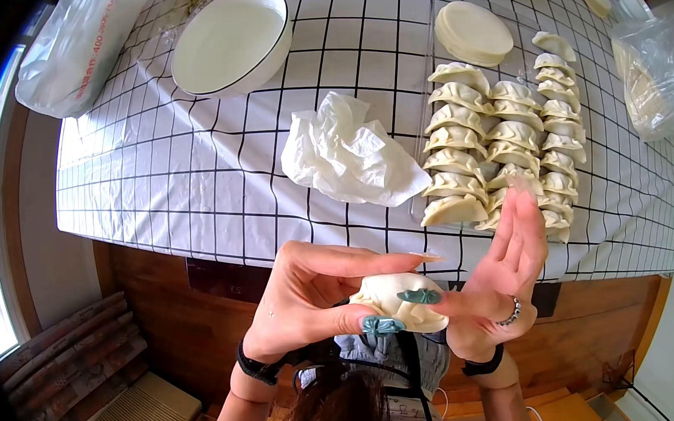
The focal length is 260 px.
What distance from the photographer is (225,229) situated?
273 millimetres

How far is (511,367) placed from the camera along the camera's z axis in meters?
0.243

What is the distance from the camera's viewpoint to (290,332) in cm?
14.2

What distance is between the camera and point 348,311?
128 mm

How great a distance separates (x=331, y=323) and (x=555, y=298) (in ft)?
2.278

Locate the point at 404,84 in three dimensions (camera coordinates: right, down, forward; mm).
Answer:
(64, -129, 234)

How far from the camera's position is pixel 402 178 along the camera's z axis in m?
0.231

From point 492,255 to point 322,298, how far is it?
0.411 feet

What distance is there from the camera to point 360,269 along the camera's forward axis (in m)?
0.138

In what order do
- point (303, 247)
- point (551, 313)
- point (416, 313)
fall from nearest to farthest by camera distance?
point (416, 313)
point (303, 247)
point (551, 313)

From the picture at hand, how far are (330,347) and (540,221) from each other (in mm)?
201

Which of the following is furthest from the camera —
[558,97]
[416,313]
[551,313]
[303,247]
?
[551,313]

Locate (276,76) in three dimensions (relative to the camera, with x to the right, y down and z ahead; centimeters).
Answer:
(-6.9, -14.6, 25.0)

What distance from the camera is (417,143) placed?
0.782 ft

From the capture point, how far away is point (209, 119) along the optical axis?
0.854ft

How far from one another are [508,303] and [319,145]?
0.186 m

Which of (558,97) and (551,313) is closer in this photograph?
(558,97)

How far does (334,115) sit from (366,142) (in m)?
0.041

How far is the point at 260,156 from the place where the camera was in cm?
25.7

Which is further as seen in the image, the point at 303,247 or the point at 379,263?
the point at 303,247

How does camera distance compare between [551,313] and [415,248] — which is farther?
[551,313]

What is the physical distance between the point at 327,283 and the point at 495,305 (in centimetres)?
10.9

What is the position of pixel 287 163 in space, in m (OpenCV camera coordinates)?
(-0.045, -0.043, 0.233)
